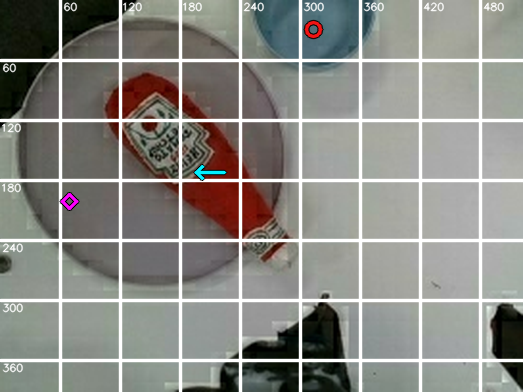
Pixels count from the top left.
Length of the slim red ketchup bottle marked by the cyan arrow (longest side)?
about 0.214 m
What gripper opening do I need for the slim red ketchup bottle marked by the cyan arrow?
about 0.062 m
